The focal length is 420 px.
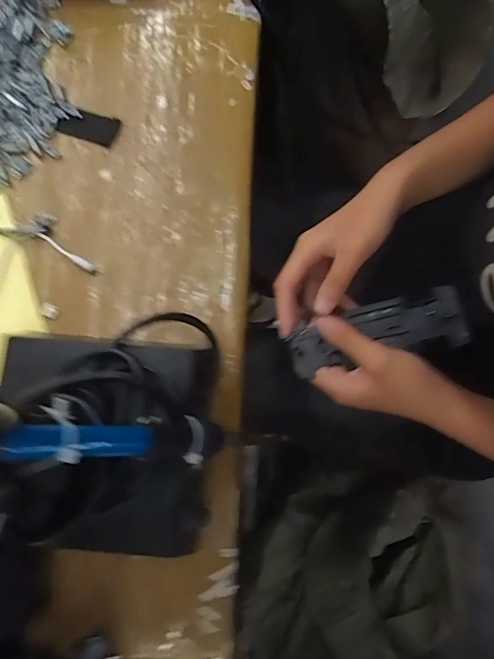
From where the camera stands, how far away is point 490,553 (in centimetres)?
85.9

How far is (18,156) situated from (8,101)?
48 millimetres

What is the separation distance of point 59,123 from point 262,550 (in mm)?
780

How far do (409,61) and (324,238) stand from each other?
0.402 metres

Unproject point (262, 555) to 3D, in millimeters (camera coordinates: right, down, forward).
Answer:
(29, 434, 816)

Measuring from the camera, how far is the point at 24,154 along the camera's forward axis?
0.350 m

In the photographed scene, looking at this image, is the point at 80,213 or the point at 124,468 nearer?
the point at 124,468

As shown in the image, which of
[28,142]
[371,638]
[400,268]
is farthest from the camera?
[371,638]

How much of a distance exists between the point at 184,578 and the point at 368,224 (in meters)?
0.285

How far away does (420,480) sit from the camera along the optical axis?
76.5 cm

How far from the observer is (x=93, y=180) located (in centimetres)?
34.5

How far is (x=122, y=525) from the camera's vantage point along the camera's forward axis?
0.761 ft

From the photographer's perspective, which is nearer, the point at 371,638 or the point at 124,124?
the point at 124,124

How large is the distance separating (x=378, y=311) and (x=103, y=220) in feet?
0.764

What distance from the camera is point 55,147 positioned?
0.350m

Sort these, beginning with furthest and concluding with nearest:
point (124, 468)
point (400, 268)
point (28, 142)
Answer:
point (400, 268)
point (28, 142)
point (124, 468)

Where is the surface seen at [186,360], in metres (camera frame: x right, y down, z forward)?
(-0.038, 0.019, 0.265)

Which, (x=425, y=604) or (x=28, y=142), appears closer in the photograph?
(x=28, y=142)

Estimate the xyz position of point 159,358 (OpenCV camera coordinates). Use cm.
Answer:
(-5.3, 1.8, 25.7)

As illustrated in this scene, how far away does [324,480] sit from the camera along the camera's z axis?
833mm

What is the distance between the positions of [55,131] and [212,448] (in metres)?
0.293

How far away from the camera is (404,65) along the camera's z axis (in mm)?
564

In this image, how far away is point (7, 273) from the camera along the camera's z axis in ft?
1.086
